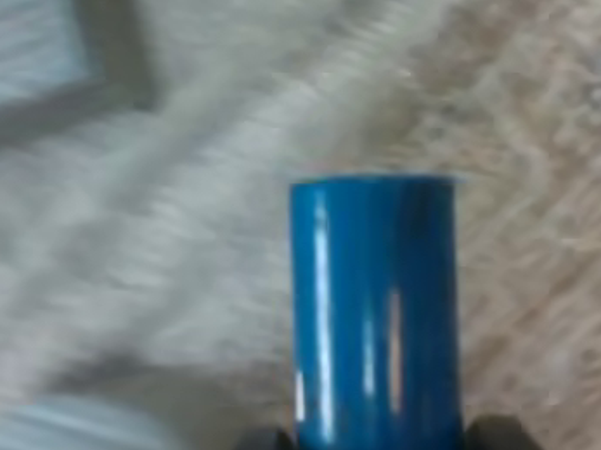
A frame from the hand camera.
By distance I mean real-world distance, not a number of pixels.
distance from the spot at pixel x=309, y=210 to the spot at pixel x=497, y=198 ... 8.3 cm.
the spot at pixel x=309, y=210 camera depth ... 9.7 cm.
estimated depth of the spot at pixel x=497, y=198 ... 17.4 cm.
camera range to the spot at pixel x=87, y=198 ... 19.4 cm.
